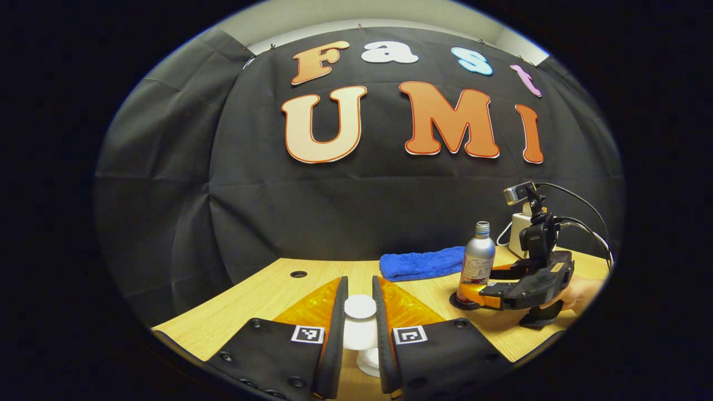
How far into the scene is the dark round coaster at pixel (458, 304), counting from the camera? 0.276 m.
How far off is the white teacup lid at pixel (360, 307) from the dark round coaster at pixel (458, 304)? 0.328 m.
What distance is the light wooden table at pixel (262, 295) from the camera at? 0.361 m.
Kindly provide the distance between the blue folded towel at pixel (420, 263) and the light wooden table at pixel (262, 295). 0.468 m.
